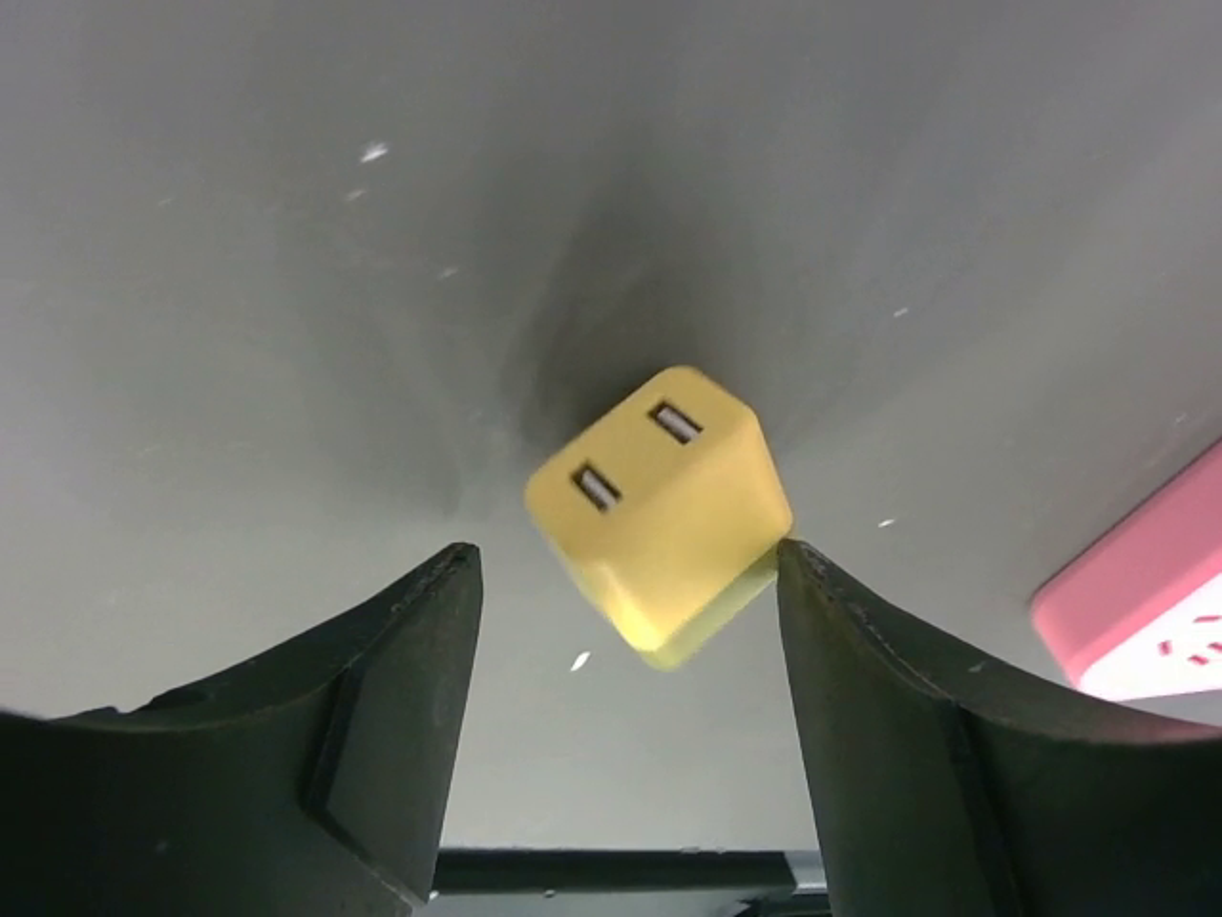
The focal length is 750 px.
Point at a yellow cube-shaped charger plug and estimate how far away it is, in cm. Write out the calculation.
Pixel: (659, 507)
Edge pixels: (581, 591), (760, 430)
Size in pixels = sqrt((760 - 581)**2 + (591 - 430)**2) = 241 px
Actual size ~ 4.2 cm
Distance from the camera = focal length * actual size / size in pixels = 750 * 4.2 / 241 = 13.1 cm
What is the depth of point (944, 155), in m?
0.12
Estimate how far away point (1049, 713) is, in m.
0.06
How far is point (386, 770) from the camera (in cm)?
9.2
